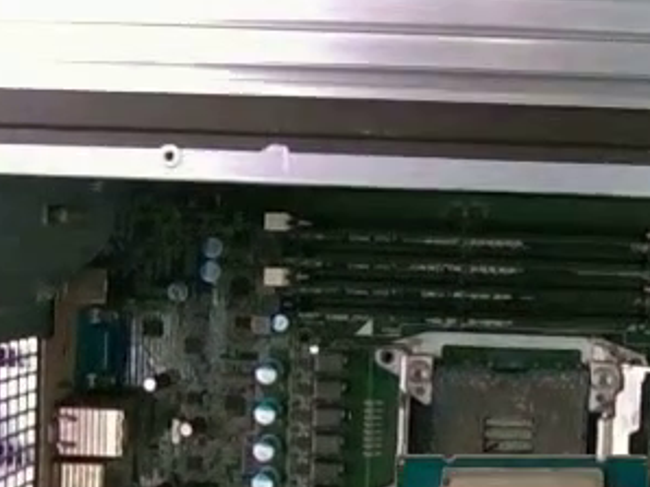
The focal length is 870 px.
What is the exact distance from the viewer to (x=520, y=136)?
0.18 meters

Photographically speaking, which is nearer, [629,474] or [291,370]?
[629,474]

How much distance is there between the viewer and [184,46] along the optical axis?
37.0 cm

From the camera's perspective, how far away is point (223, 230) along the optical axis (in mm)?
343

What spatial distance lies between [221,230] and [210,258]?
0.01 meters

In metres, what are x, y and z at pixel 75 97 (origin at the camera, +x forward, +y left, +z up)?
(0.194, 0.052, 0.031)

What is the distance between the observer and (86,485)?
1.059 ft

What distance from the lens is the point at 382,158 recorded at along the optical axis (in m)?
0.18

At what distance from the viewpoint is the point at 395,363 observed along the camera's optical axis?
0.33 metres

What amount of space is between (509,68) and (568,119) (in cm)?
17.8

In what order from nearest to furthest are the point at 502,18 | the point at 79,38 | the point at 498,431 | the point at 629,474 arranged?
the point at 629,474 → the point at 498,431 → the point at 502,18 → the point at 79,38

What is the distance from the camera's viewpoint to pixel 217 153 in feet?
0.62

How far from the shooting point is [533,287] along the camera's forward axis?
0.32 metres

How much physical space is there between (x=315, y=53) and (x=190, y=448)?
0.16 metres

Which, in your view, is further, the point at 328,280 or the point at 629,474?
the point at 328,280

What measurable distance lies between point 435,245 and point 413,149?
0.15 meters

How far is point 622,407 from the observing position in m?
0.31

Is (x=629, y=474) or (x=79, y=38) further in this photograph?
(x=79, y=38)

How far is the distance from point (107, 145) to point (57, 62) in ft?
0.67

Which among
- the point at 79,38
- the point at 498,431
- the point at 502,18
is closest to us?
the point at 498,431

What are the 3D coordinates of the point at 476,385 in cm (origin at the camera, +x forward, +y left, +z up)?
(32.4, -5.8, -5.4)

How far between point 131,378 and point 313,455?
0.07m

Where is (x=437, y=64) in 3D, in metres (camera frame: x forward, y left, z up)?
(0.352, -0.046, 0.073)
